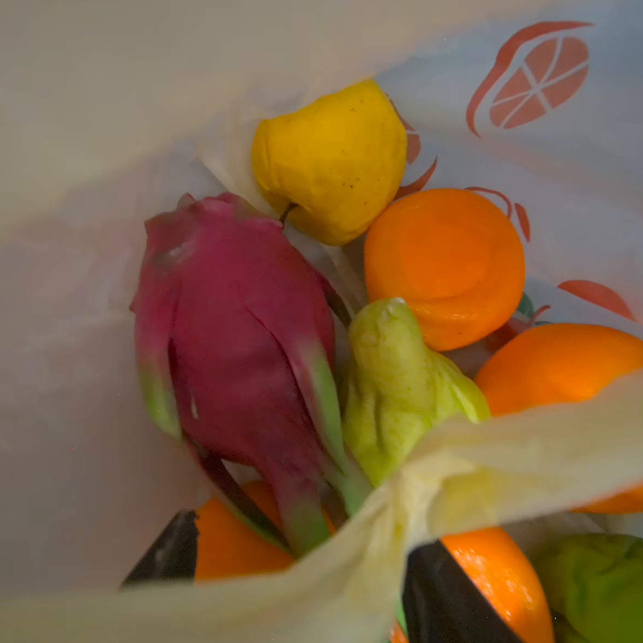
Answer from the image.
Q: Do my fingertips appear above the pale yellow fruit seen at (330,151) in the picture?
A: no
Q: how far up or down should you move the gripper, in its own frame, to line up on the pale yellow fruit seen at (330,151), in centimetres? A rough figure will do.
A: 8cm up
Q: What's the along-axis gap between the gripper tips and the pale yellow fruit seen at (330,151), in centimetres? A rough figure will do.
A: ~12cm
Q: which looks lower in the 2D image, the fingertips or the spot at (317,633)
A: the spot at (317,633)
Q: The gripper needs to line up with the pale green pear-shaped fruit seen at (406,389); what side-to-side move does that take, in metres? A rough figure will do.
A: 0.04m right
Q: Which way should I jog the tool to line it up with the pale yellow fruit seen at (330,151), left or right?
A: right
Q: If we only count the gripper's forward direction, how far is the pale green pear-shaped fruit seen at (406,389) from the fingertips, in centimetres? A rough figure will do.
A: ~4cm
